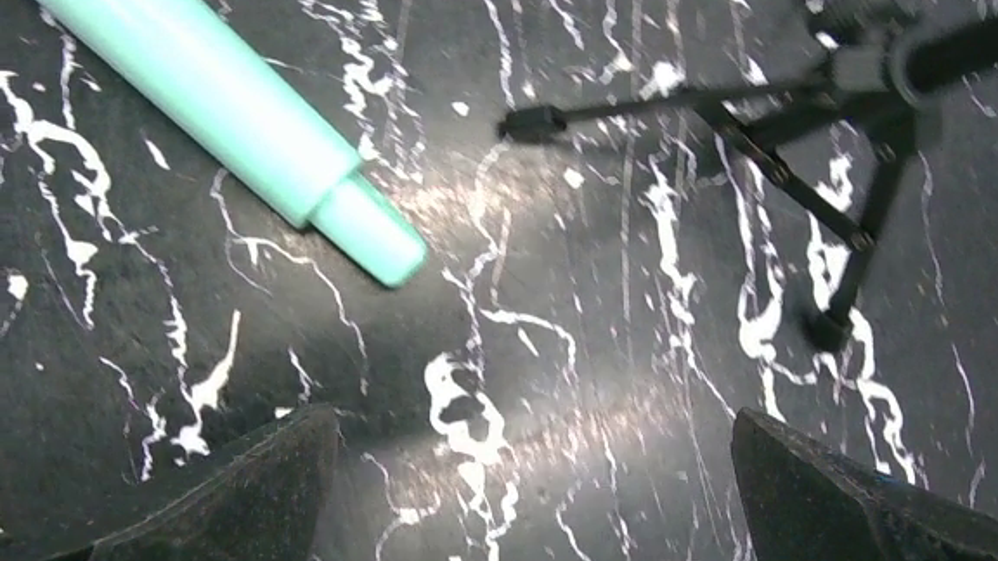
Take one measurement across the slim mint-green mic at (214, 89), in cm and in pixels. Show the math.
Actual size ≈ 3.1 cm
Opposite edges: (181, 127), (250, 49)
Size in the image = √((250 - 181)² + (127 - 49)²) = 104 px
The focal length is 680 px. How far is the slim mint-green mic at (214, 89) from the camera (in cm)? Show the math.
Distance = focal length × actual size / size in the image = 680 × 3.1 / 104 = 20.3 cm
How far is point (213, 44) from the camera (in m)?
0.20
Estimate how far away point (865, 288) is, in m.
0.30
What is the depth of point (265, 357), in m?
0.23
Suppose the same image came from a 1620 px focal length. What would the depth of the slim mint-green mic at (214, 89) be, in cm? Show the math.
Distance = focal length × actual size / size in the image = 1620 × 3.1 / 104 = 48.3 cm
